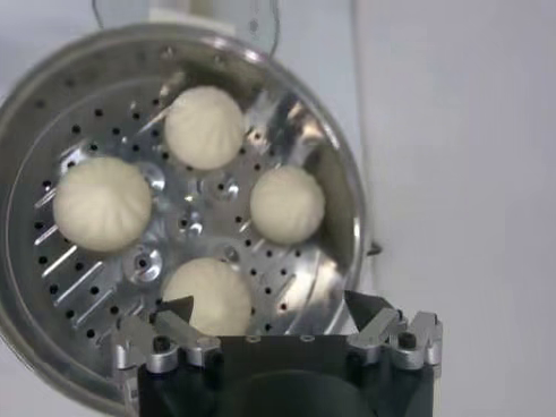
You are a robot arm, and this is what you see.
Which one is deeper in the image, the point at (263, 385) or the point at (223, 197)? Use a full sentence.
When the point at (223, 197) and the point at (263, 385) are compared by camera distance, the farther is the point at (223, 197).

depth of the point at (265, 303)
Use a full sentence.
Looking through the camera, the point at (265, 303) is about 35.3 cm away.

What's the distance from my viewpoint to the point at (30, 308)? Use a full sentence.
Measured from the camera, the point at (30, 308) is 26.8 cm away.

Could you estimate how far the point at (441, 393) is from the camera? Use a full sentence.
The camera is separated from the point at (441, 393) by 46.7 cm.

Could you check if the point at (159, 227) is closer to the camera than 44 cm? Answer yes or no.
Yes

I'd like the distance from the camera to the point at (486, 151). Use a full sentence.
The estimated depth of the point at (486, 151) from the camera is 49.8 cm.

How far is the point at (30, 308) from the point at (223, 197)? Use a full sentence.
The Euclidean distance from the point at (30, 308) to the point at (223, 197) measures 18.4 cm.

